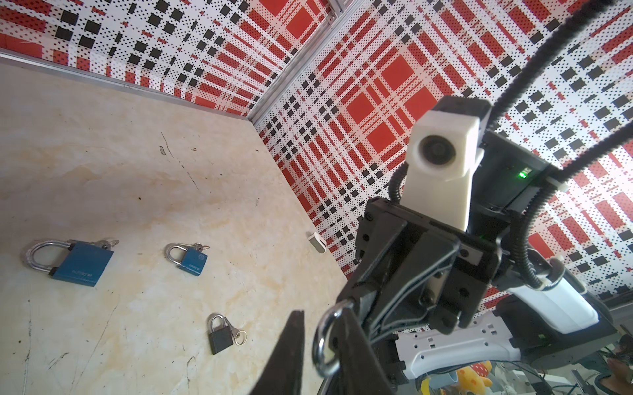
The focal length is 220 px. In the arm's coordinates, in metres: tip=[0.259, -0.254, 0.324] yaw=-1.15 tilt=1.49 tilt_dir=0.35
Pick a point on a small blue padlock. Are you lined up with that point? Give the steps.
Small blue padlock: pixel (191, 260)
Spot straight below the gripper: (319, 324)
Offset right in the image ≈ -0.017 m
Offset up in the image ≈ 0.210 m
Image right, in the arm's axes = (cos(yaw), sin(yaw)) = (cos(-1.15), sin(-1.15)) = (0.408, -0.913)
Image up, in the arm's axes = (-sin(yaw), cos(yaw)) = (0.913, 0.408)
Move = offset right × image right + offset up × image up = -0.017 × (0.408, -0.913) + 0.210 × (0.913, 0.408) = (0.185, 0.101) m
New position = tip + move = (0.259, -0.254) + (0.185, 0.101) = (0.444, -0.153) m
Length of the move = √(0.185² + 0.101²) = 0.211 m
Lined up (within 0.02 m)? 0.211 ≥ 0.02, so no
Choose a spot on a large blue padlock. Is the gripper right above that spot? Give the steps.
Large blue padlock: pixel (81, 262)
Spot straight below the gripper: (319, 324)
Offset right in the image ≈ -0.124 m
Offset up in the image ≈ 0.139 m
Image right, in the arm's axes = (cos(yaw), sin(yaw)) = (cos(-1.15), sin(-1.15)) = (0.408, -0.913)
Image up, in the arm's axes = (-sin(yaw), cos(yaw)) = (0.913, 0.408)
Move = offset right × image right + offset up × image up = -0.124 × (0.408, -0.913) + 0.139 × (0.913, 0.408) = (0.076, 0.170) m
New position = tip + move = (0.259, -0.254) + (0.076, 0.170) = (0.335, -0.084) m
Length of the move = √(0.076² + 0.170²) = 0.186 m
Lined up (within 0.02 m)? 0.186 ≥ 0.02, so no
